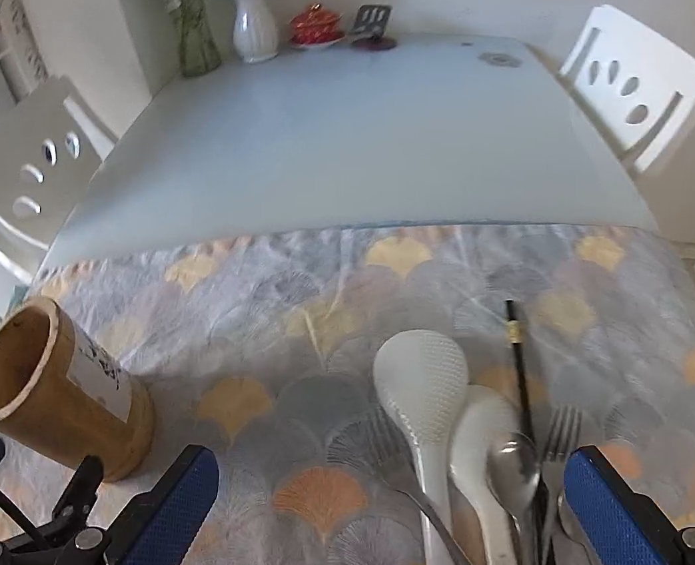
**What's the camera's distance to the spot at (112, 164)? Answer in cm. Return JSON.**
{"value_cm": 59.5}

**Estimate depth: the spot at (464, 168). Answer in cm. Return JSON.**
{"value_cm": 45.7}

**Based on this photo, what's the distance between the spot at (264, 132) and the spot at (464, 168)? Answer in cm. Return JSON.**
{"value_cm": 28.9}

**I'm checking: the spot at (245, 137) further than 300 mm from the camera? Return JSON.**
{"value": true}

